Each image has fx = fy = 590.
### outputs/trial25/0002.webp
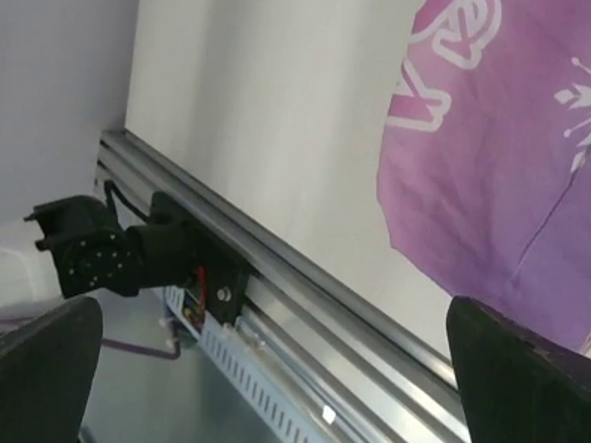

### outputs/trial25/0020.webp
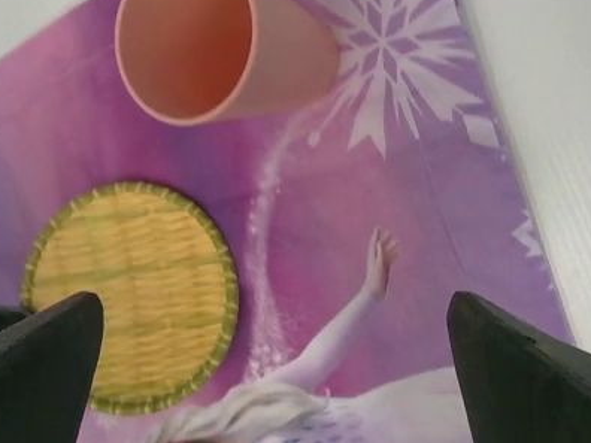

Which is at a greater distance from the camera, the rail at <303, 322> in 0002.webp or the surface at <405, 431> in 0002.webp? That would be the rail at <303, 322> in 0002.webp.
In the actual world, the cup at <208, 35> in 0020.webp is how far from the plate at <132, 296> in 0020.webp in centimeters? Roughly 23cm.
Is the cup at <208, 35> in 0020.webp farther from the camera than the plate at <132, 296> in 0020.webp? No.
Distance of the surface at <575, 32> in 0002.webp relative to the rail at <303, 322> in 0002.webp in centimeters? Straight line: 28cm.
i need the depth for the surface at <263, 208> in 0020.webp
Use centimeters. Approximately 42cm.
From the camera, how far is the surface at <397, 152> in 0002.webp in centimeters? That's 35cm.
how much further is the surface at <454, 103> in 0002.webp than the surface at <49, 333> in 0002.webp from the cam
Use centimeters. Around 22cm, I think.
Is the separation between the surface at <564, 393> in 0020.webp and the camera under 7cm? No.
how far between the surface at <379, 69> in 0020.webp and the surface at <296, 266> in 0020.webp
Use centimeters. That's roughly 14cm.
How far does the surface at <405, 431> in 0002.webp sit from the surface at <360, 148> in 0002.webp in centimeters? Best guess: 19cm.
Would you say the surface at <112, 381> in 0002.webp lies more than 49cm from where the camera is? Yes.
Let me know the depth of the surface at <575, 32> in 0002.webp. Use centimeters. 27cm from the camera.
